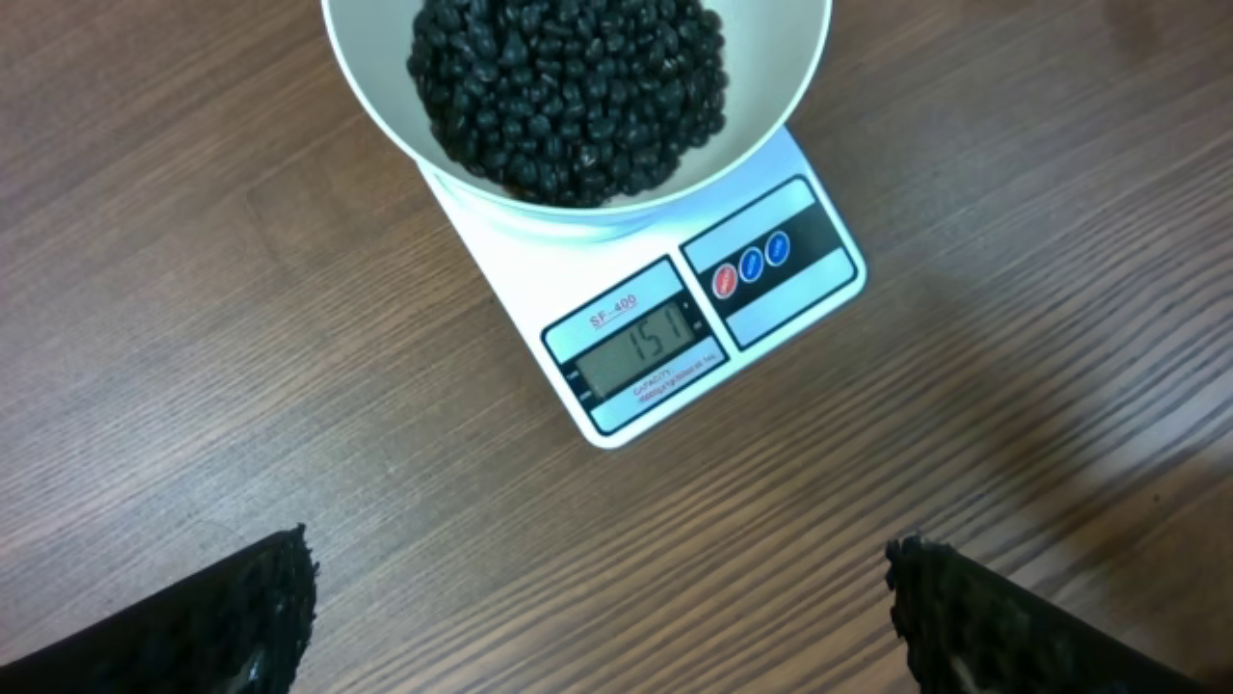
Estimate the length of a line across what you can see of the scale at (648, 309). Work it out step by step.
Physical size ≈ 15.0 cm
Opposite edges: (513, 318), (795, 144)
Size in pixels = √((795 − 513)² + (318 − 144)²) = 331 px
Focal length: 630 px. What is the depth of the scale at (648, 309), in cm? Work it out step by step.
Depth = focal length × physical size ÷ size in pixels = 630 × 15.0 ÷ 331 = 28.5 cm
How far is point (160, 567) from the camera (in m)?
0.278
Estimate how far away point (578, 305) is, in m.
0.275
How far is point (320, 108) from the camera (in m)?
0.298
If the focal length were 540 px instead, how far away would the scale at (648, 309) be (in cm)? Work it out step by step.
Depth = focal length × physical size ÷ size in pixels = 540 × 15.0 ÷ 331 = 24.5 cm
